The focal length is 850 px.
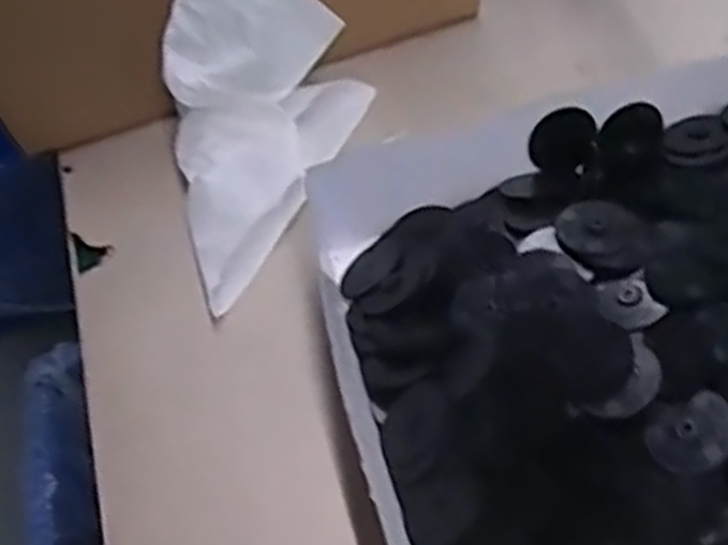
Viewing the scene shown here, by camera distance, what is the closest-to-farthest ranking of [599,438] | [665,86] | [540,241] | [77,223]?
[599,438] < [540,241] < [665,86] < [77,223]

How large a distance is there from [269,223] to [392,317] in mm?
69

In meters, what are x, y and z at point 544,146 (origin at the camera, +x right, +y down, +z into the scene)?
(0.068, -0.046, 0.318)

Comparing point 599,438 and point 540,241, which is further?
point 540,241

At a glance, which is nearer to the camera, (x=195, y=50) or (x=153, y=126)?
(x=195, y=50)

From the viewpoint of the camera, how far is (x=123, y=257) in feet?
1.147

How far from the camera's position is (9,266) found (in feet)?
4.295

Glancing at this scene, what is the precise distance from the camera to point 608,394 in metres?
0.240

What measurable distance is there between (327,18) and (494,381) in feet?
0.540

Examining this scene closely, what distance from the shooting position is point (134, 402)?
31.2 centimetres

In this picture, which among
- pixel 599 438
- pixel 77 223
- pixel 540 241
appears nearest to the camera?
pixel 599 438

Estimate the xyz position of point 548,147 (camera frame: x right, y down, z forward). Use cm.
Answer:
(6.9, -4.6, 31.8)

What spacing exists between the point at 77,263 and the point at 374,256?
114 millimetres

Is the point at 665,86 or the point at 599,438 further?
the point at 665,86

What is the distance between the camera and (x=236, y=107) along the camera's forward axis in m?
0.348

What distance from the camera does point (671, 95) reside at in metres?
0.319

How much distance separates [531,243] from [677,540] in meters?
0.111

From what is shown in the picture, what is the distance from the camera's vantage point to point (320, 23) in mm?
345

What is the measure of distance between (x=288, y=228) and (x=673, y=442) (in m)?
0.169

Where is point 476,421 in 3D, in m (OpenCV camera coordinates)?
(0.034, 0.044, 0.249)

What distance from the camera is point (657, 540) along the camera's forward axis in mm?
218

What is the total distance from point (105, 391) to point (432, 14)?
21.6 cm

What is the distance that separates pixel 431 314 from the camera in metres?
0.282
